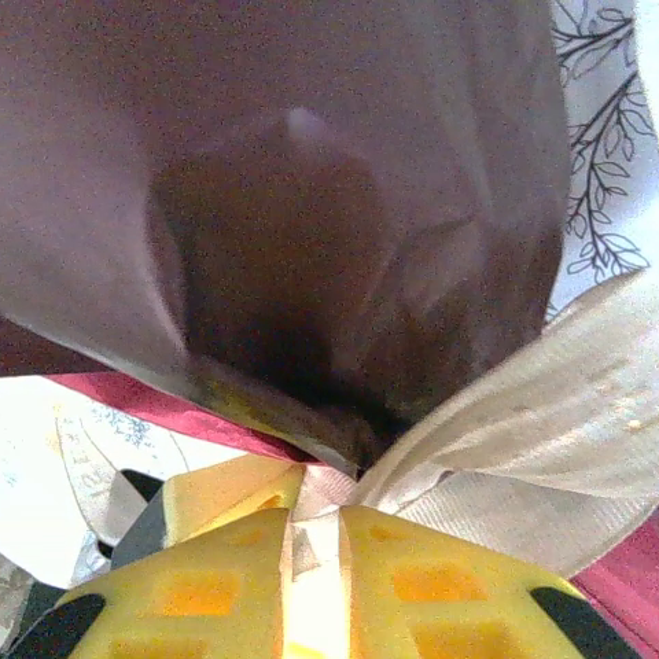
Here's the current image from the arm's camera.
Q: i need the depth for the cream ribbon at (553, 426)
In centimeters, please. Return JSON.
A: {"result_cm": 9.7}
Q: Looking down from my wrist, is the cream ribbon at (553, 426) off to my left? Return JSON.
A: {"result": false}
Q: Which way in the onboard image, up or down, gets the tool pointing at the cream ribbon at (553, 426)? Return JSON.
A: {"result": "up"}
